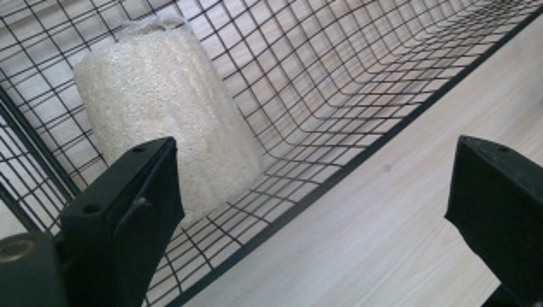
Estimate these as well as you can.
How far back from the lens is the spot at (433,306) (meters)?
Somewhere near 0.290 m.
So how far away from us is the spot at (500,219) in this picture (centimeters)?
It's 7.7 cm away.
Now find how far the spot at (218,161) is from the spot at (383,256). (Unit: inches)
~6.7 in
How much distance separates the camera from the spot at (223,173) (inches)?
It's 5.9 in away.
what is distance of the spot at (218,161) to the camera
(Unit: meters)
Roughly 0.149 m.
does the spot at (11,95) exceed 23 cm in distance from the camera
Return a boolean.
False
